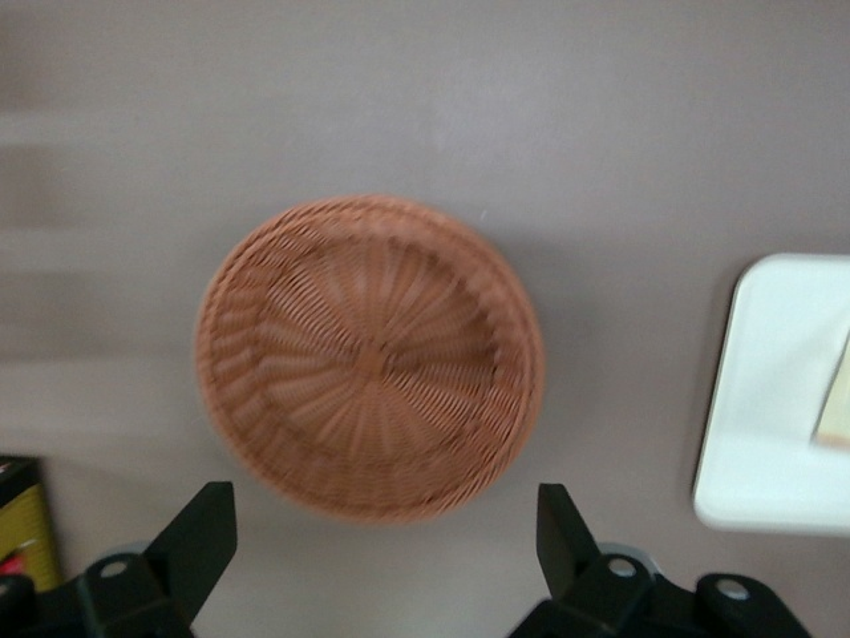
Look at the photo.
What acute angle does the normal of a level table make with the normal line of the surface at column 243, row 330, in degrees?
57
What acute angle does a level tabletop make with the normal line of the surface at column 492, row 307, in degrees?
34
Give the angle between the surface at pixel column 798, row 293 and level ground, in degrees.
1
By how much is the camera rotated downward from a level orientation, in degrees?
74
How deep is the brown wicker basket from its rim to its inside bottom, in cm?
4.9
